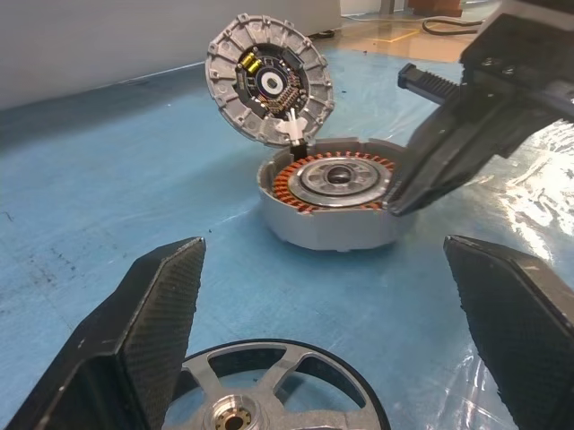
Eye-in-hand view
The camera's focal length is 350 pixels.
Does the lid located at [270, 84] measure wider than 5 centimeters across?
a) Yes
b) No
a
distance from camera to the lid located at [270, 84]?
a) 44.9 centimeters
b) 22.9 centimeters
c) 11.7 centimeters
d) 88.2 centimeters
b
